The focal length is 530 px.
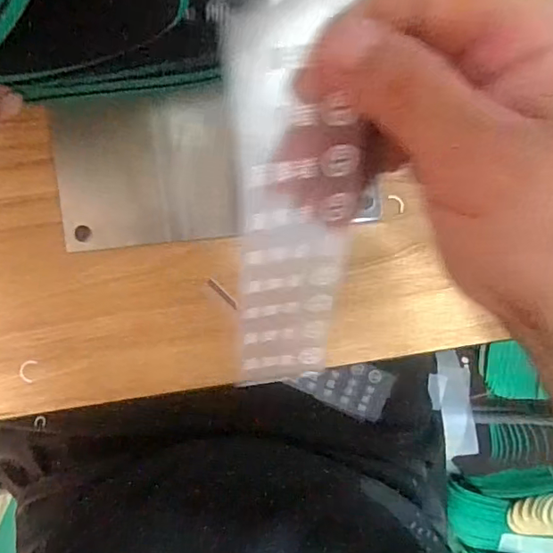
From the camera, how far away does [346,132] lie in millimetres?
174

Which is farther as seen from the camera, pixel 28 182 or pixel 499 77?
pixel 28 182

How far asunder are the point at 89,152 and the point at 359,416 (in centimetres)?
30.9

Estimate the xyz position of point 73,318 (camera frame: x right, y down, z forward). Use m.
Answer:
(-0.090, 0.019, 0.228)

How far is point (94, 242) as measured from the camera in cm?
23.1

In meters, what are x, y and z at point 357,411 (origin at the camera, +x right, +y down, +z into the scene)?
(0.066, 0.112, 0.441)

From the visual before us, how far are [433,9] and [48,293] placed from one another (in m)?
0.18

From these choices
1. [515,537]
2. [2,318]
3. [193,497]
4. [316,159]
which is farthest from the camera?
[515,537]

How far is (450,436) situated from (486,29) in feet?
3.42

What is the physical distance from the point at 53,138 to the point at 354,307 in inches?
6.15

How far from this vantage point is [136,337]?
0.23m

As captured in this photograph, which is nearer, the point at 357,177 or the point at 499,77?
the point at 499,77

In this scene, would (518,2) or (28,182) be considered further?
(28,182)

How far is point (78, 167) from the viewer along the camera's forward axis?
0.755 feet

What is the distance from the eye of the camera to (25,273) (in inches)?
8.80

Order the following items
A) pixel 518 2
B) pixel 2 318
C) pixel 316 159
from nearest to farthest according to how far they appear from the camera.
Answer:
pixel 518 2
pixel 316 159
pixel 2 318

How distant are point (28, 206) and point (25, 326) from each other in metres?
0.05

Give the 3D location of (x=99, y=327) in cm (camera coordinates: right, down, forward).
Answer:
(-8.0, 2.3, 23.1)

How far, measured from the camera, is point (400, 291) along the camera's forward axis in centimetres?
26.0

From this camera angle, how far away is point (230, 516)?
1.002 ft

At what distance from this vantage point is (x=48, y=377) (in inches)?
8.86

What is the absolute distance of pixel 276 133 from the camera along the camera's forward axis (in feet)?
0.55

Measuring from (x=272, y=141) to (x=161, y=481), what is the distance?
0.25 m
